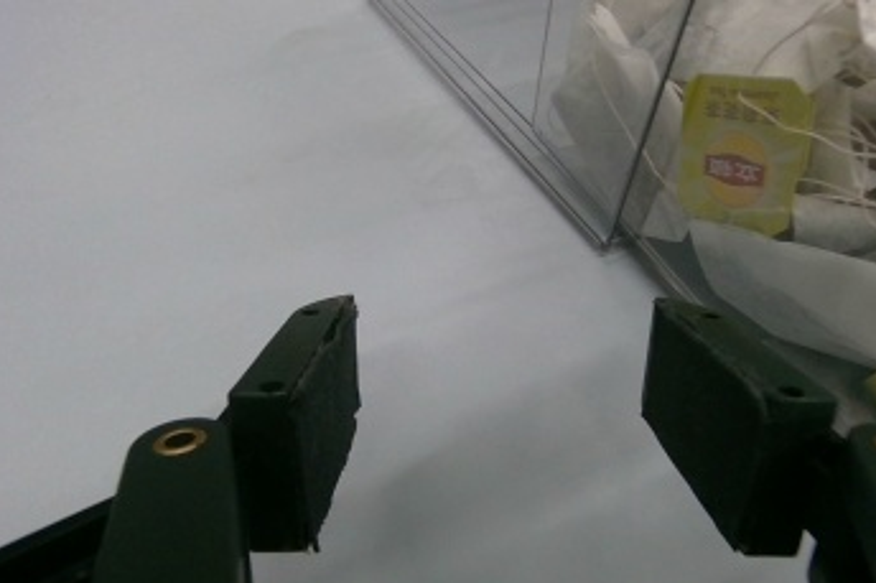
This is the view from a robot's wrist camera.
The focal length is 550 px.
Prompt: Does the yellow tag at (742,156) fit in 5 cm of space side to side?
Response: Yes

